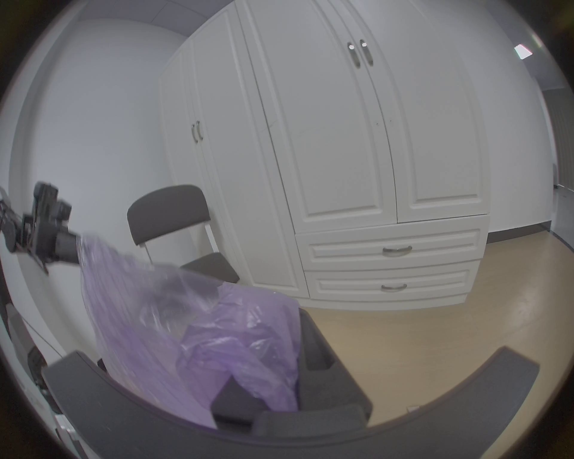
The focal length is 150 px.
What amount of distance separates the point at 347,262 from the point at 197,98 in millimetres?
1083

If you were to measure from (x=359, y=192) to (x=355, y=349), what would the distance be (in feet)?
2.00

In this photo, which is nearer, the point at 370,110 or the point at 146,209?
the point at 370,110

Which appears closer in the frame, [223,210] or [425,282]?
[425,282]

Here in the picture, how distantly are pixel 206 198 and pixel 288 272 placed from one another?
23.40 inches

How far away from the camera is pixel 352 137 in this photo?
0.43 m

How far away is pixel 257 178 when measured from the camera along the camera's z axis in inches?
24.54

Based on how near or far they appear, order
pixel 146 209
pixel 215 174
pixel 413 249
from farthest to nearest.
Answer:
pixel 215 174 → pixel 146 209 → pixel 413 249

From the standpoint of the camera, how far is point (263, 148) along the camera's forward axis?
0.57m

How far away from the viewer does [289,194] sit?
0.59 m

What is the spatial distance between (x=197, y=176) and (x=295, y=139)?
1.912ft

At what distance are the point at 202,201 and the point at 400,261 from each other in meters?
0.89

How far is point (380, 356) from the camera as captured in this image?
42.8 centimetres

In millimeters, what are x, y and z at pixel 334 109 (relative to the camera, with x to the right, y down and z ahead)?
(154, -398, 419)

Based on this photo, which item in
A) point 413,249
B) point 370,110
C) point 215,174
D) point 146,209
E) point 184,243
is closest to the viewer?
point 370,110

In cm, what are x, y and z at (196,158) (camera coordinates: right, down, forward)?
(-48.9, -38.6, 71.7)

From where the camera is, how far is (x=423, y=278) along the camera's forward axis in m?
0.49

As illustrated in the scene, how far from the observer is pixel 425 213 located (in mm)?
417

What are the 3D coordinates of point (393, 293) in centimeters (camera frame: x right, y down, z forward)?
(46.4, 27.7, 56.5)

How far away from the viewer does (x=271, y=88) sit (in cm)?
45.6

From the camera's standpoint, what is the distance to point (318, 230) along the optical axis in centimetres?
60.3

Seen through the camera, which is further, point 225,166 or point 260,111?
point 225,166

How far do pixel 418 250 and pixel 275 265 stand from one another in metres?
0.63
